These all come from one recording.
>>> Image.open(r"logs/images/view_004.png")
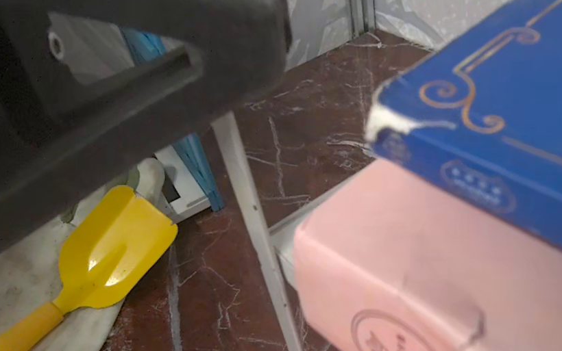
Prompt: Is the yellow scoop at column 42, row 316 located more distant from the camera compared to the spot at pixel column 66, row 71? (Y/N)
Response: Y

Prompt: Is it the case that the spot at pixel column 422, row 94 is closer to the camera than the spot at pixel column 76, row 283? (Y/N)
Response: Y

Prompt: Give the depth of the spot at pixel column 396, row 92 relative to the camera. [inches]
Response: Somewhere near 3.5 in.

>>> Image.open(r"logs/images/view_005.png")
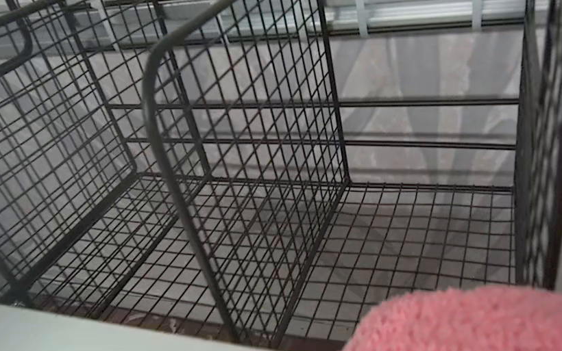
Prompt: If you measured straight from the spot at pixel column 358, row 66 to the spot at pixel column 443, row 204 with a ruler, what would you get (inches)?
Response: About 5.7 in apart.

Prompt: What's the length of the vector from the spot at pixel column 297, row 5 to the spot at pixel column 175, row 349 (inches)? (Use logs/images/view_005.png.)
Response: Close to 8.0 in.

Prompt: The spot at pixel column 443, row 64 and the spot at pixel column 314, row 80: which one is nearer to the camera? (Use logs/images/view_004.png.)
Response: The spot at pixel column 443, row 64 is closer.

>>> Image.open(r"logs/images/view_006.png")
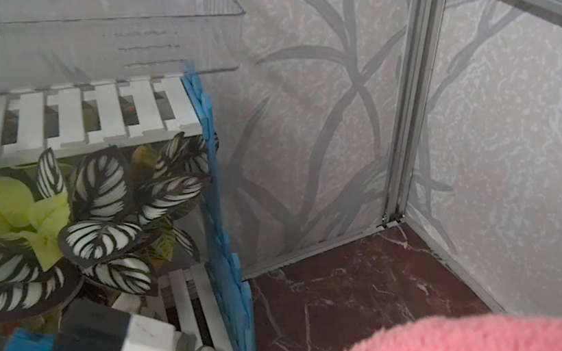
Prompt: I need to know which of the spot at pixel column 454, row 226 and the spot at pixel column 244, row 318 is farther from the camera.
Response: The spot at pixel column 454, row 226 is the farther one.

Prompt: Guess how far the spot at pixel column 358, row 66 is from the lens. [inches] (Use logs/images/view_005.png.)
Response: 14.1 in, roughly.

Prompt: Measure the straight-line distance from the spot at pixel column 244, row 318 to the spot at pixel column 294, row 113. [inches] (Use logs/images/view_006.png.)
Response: Approximately 11.8 in.

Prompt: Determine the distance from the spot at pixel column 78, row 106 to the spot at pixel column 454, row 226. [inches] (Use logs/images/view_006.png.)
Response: Around 21.0 in.

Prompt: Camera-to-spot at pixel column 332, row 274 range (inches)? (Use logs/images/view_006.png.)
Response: The spot at pixel column 332, row 274 sits about 26.5 in away.

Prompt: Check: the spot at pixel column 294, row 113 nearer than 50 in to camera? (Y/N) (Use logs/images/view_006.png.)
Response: Y

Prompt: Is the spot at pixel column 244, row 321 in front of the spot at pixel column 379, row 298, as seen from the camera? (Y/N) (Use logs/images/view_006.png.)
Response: Y

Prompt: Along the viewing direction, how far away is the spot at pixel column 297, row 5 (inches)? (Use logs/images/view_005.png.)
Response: Estimated at 11.7 in.

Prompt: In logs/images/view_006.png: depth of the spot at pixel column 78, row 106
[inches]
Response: 18.5 in or so.

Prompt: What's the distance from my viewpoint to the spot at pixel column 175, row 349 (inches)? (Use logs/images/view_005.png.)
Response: Depth: 7.2 in.

